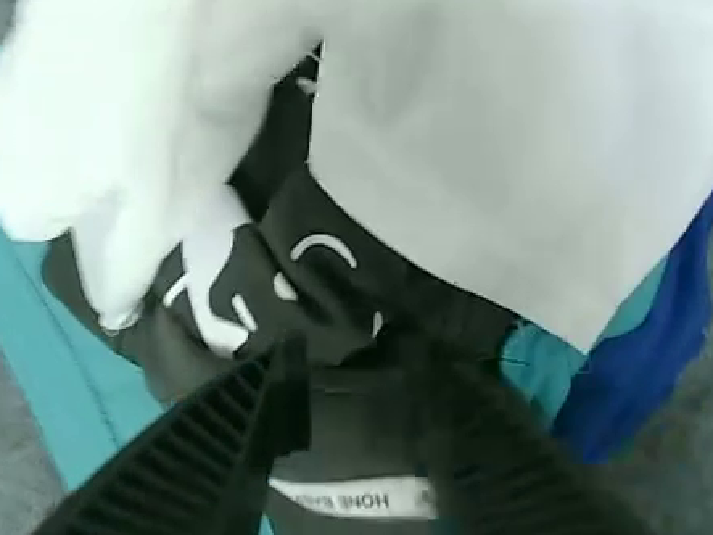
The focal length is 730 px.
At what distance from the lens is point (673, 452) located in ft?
0.841

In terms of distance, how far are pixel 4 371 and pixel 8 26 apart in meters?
0.135

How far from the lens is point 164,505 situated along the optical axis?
0.091m

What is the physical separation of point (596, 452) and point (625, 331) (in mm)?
45

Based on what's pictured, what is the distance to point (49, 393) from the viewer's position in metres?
0.288

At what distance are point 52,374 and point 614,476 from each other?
0.701 ft

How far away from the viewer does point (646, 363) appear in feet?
0.792

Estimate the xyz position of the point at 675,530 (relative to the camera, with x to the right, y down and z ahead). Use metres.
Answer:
(0.111, 0.091, 0.259)

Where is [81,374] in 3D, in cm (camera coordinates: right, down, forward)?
(-10.7, 4.2, 28.5)

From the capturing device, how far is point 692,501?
257 millimetres

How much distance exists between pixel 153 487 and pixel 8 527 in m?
0.244

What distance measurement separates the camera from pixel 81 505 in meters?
0.090

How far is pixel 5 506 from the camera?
0.968ft

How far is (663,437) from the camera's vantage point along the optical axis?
0.841 feet

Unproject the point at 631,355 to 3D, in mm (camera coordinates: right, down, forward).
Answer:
(90, 29, 241)

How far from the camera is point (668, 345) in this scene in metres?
0.239

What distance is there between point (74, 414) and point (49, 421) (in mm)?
11
